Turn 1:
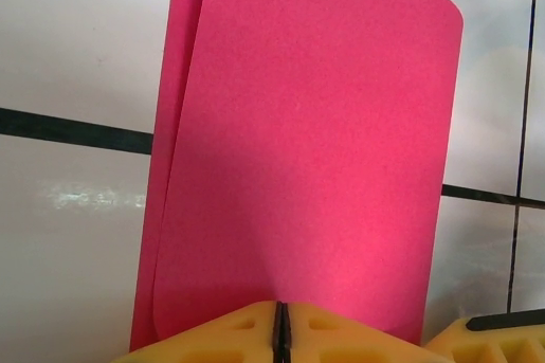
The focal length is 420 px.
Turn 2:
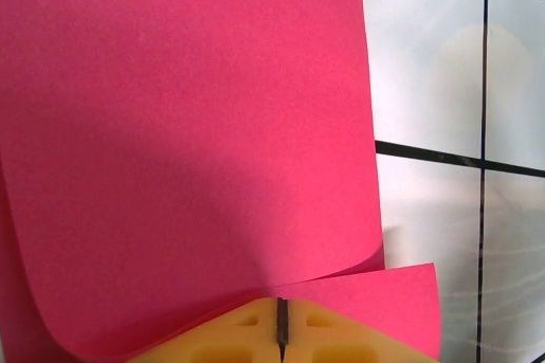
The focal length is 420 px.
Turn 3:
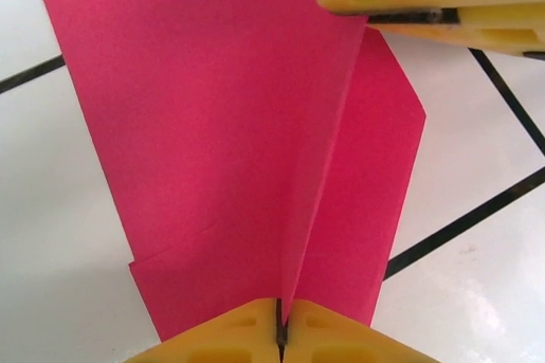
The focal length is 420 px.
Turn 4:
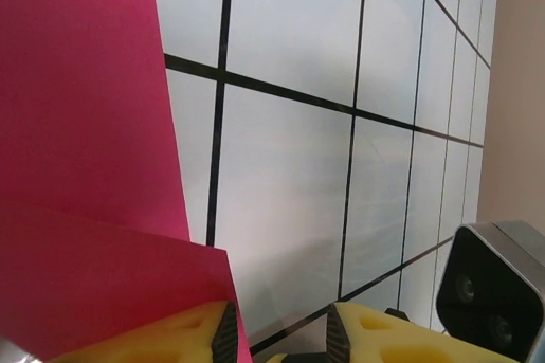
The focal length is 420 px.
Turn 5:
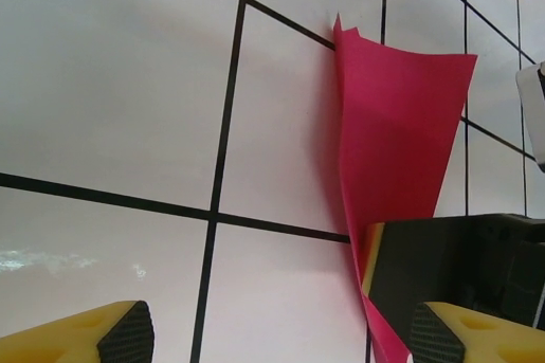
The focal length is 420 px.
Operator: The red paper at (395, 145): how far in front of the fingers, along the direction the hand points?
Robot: 14.7 cm
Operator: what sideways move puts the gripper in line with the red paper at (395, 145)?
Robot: right: 6.4 cm
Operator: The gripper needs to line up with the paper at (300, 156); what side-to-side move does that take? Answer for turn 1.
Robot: right: 0.4 cm
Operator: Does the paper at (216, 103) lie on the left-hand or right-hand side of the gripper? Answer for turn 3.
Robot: left
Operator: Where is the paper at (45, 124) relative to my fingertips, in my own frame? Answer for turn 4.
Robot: left: 4.9 cm, up: 4.2 cm, forward: 1.1 cm
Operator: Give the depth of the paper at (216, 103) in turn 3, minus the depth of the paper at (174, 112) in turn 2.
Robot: 4.1 cm
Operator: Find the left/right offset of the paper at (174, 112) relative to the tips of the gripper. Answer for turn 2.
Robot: left: 2.2 cm
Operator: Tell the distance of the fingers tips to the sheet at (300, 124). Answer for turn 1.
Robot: 4.6 cm
